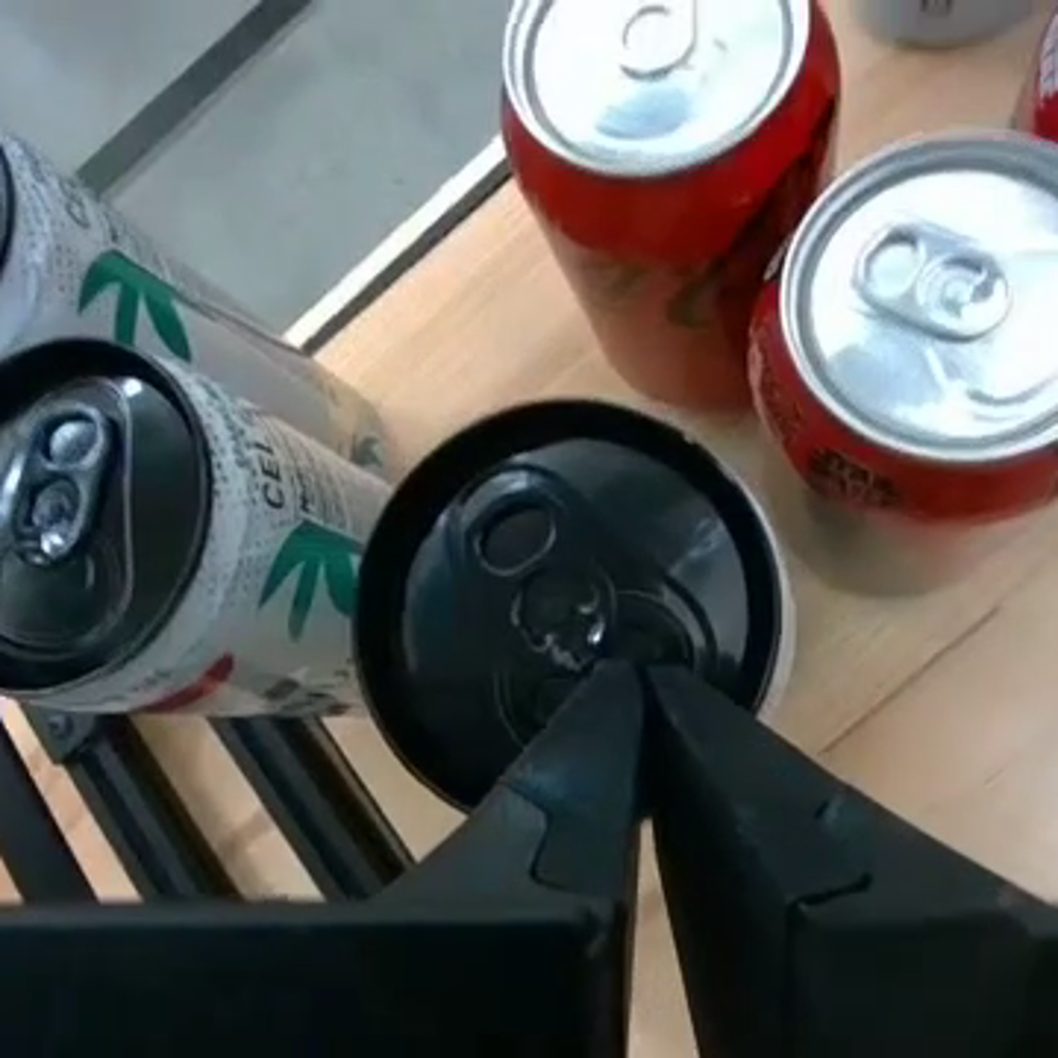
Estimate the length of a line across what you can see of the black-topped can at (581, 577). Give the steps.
Real span ~ 5.6 cm
Endpoints: (362, 652), (763, 516)
Span in pixels = sqrt((763 - 362)**2 + (652 - 516)**2) = 423 px
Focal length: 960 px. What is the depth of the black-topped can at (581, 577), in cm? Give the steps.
Distance from the camera = focal length * real span / span in pixels = 960 * 5.6 / 423 = 12.7 cm
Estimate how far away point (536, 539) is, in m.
0.13
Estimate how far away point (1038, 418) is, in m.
0.14
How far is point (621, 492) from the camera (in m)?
0.13
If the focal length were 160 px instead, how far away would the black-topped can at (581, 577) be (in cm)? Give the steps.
Distance from the camera = focal length * real span / span in pixels = 160 * 5.6 / 423 = 2.1 cm
